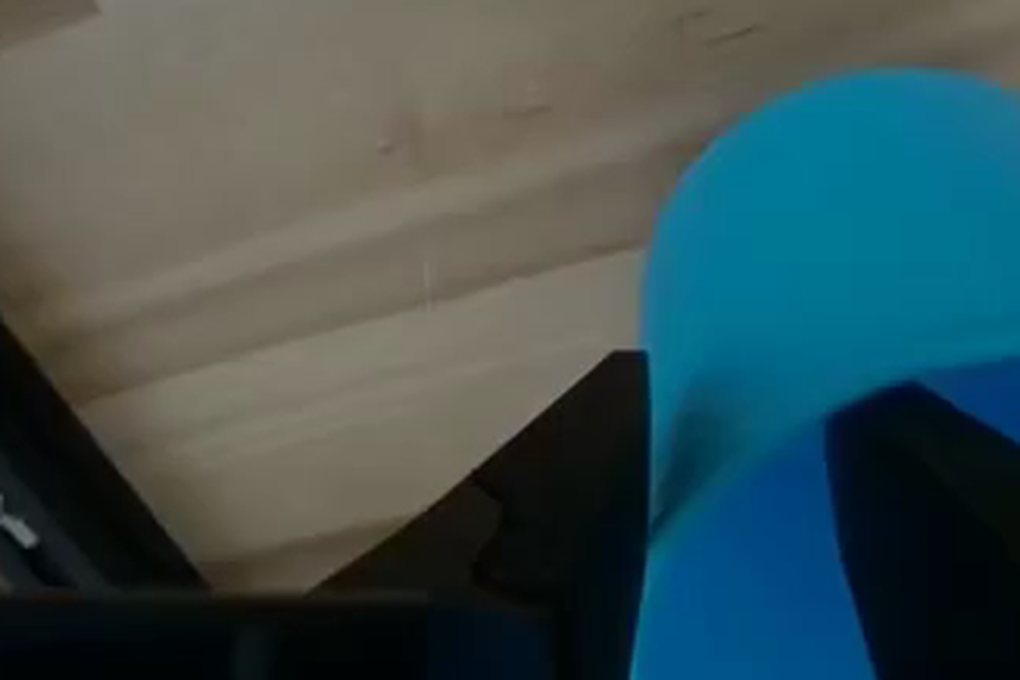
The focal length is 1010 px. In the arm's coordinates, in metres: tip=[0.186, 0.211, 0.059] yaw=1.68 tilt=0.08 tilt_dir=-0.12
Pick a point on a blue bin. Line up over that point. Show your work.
Blue bin: at (906, 238)
Going straight down, the gripper lands at: (734, 250)
Offset right in the image ≈ 0.018 m
Offset up in the image ≈ 0.016 m
Image right, in the arm's axes = (cos(yaw), sin(yaw)) = (cos(1.68), sin(1.68)) = (-0.109, 0.994)
Image up, in the arm's axes = (-sin(yaw), cos(yaw)) = (-0.994, -0.109)
Move = offset right · image right + offset up · image up = 0.018 · (-0.109, 0.994) + 0.016 · (-0.994, -0.109) = (-0.018, 0.016) m
Goal = tip + move = (0.186, 0.211) + (-0.018, 0.016) = (0.168, 0.227) m
Length of the move = √((-0.018)² + 0.016²) = 0.024 m
Lined up to begin with (within 0.02 m)? 0.024 ≥ 0.02, so no
